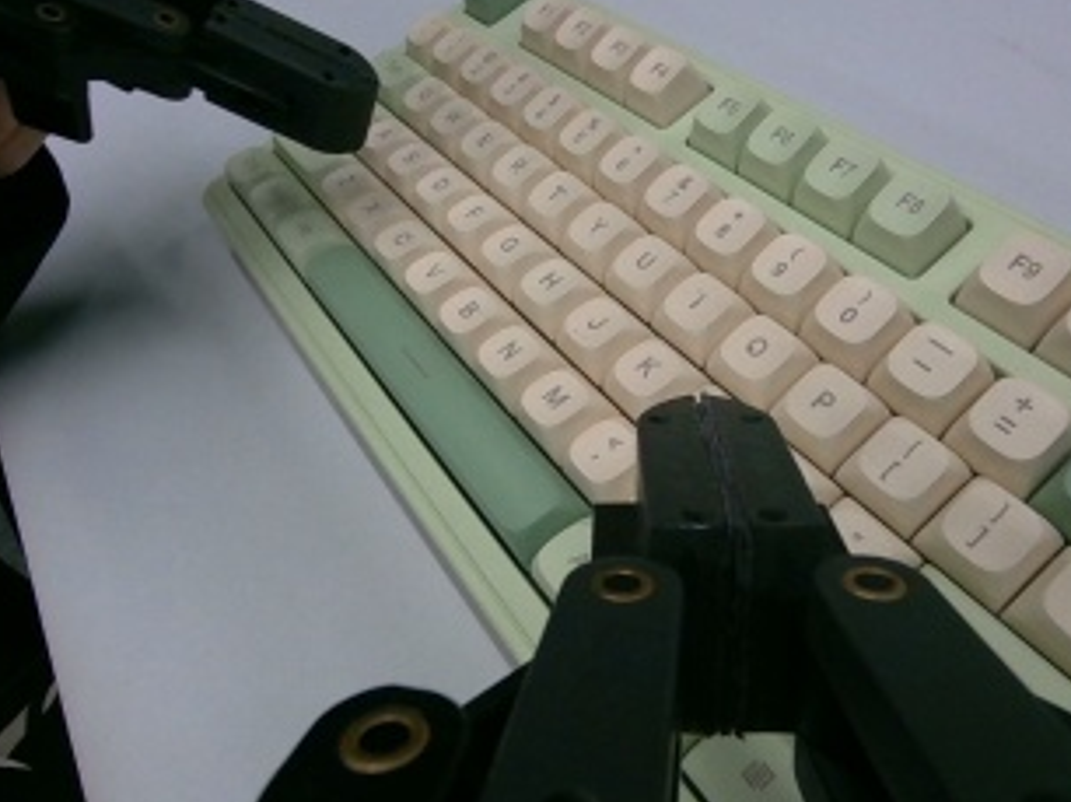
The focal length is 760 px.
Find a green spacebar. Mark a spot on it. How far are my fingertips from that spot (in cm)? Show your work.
Where the fingertips would meet: at (692, 453), depth ≈ 11.2 cm
Green spacebar: at (526, 502), depth ≈ 15.5 cm
Forward = object depth − fingertip depth = 15.5 − 11.2 = 4.3 cm
Right of the fingertips ≈ -3.0 cm
Down from the fingertips ≈ 1.2 cm
Total distance = √(forward² + right² + down²) = √(4.3² + (-3.0)² + 1.2²) = 5.4 cm
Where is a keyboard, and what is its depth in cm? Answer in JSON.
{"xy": [603, 236], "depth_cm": 18.8}
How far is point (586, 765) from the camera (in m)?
0.05
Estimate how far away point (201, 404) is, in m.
0.23
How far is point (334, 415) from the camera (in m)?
0.22
